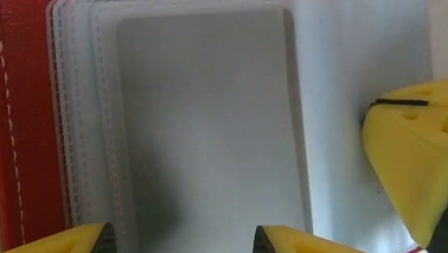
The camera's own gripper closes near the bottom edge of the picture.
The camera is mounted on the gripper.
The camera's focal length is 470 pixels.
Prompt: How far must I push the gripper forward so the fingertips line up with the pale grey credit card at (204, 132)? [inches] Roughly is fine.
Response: 1

